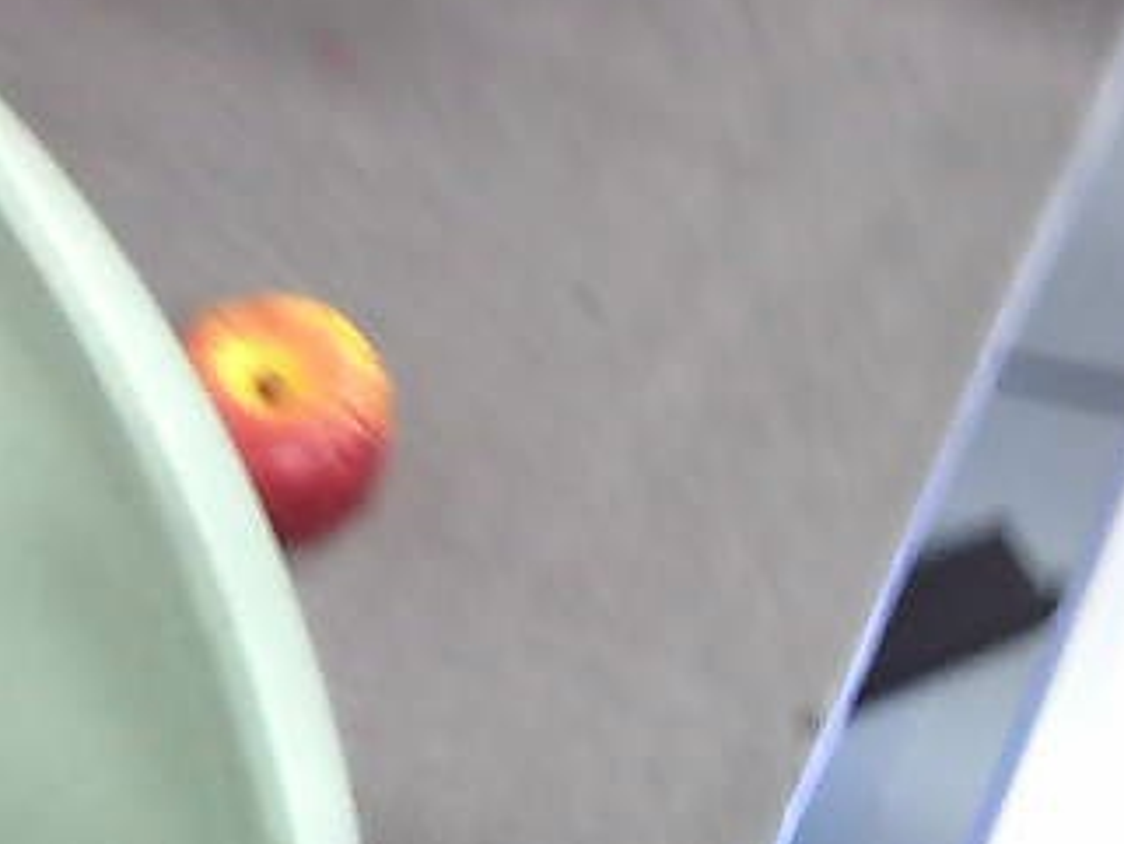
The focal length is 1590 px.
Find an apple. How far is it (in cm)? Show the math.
Position in the image: (295, 372)
Edge pixels: (255, 296), (356, 504)
Size in pixels = sqrt((356 - 255)^2 + (504 - 296)^2) = 231 px
Physical size ≈ 7.1 cm
Depth = focal length * physical size / size in pixels = 1590 * 7.1 / 231 = 48.9 cm
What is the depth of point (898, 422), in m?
0.510
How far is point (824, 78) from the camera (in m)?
0.555
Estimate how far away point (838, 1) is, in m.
0.566
